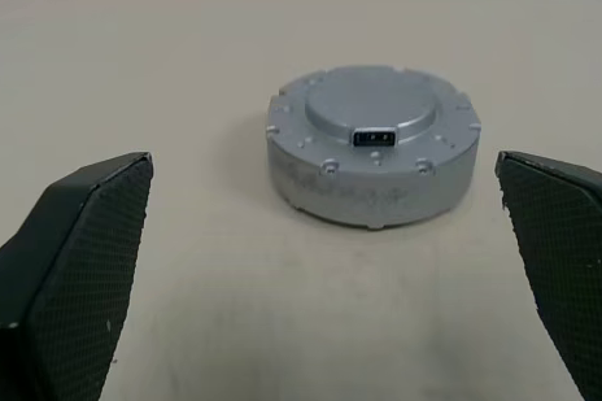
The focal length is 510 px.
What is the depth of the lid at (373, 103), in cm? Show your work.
Actual span ≈ 5.0 cm
Opposite edges: (305, 102), (437, 105)
Span in the image = √((437 - 305)² + (105 - 102)²) = 132 px
Distance from the camera = focal length · actual span / span in the image = 510 · 5.0 / 132 = 19.3 cm
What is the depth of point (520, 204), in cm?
9.3
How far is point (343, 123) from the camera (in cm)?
18.6
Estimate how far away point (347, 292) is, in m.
0.17
